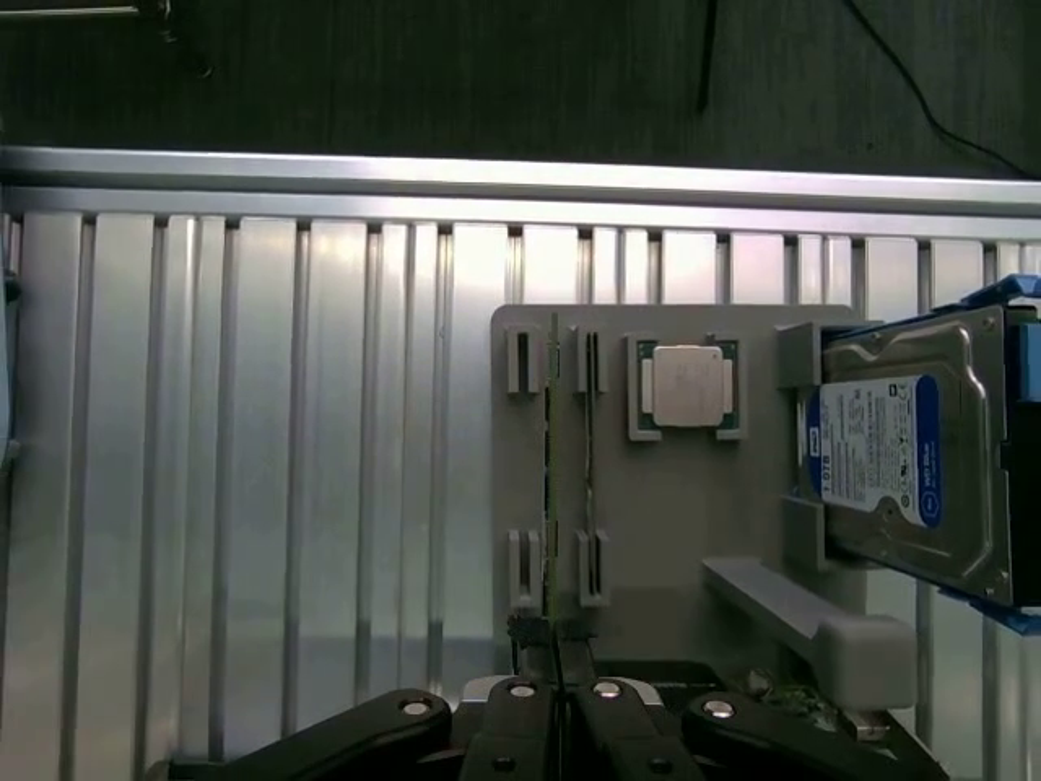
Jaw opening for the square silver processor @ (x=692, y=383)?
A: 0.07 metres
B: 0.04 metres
B
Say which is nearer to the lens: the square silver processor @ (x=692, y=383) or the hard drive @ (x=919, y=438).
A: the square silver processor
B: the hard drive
B
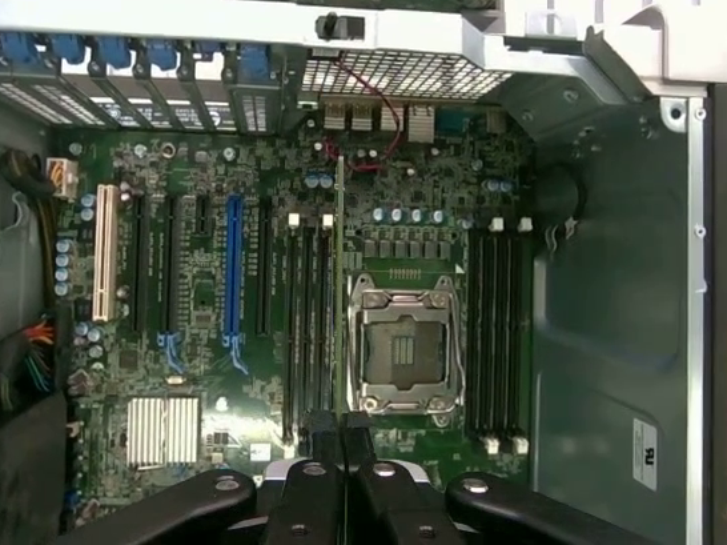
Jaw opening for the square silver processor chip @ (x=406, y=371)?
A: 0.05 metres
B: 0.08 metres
B
